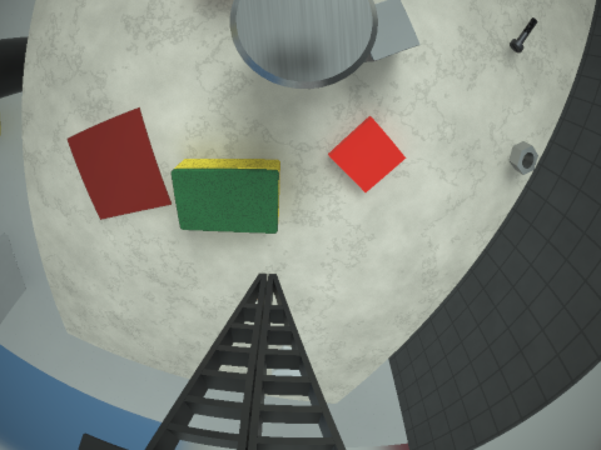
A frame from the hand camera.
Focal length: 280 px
depth reading for the spot at pixel column 98, row 91 ... 21.0 cm
the tile at column 367, row 154 observed depth ... 25.0 cm
the block at column 392, row 30 camera distance ... 16.4 cm
lens-to-spot at pixel column 589, row 261 distance ... 27.7 cm
